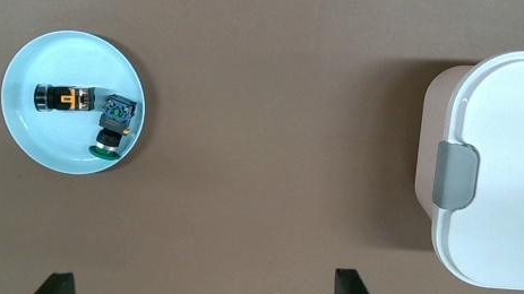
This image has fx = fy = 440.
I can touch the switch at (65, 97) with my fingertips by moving 19.7 centimetres left, 4.9 centimetres up and 37.1 centimetres forward.
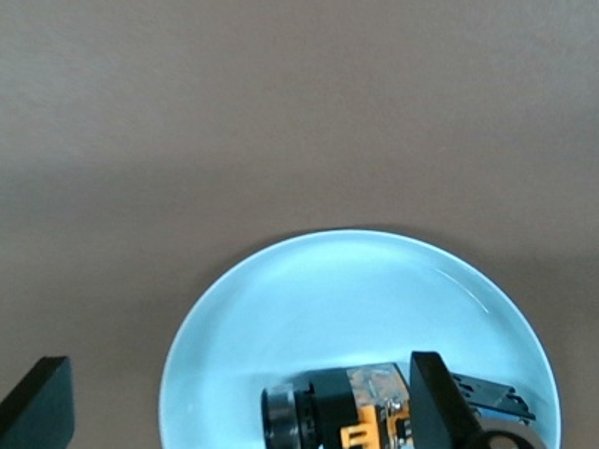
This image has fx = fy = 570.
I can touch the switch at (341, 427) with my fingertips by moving 3.6 centimetres right, 6.1 centimetres down and 7.1 centimetres forward.
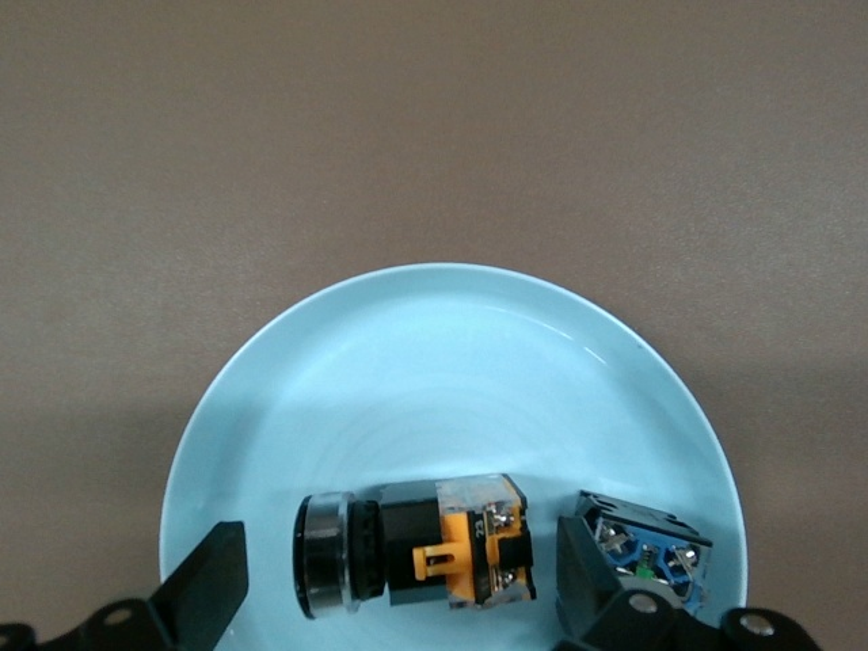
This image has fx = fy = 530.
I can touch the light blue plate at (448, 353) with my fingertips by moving 1.4 centimetres right, 5.3 centimetres up and 2.1 centimetres forward.
